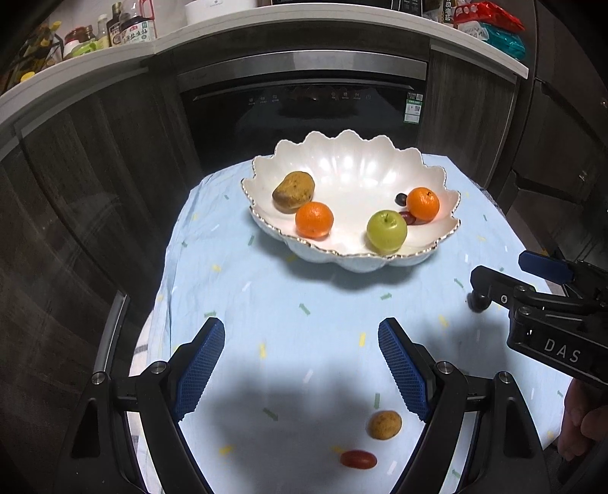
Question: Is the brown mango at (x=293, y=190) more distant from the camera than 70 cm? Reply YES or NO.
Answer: NO.

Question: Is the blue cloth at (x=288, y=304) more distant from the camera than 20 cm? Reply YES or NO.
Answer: YES.

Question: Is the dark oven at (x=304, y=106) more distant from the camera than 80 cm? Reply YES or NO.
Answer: NO.

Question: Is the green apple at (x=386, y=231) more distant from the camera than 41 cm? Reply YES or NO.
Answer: NO.

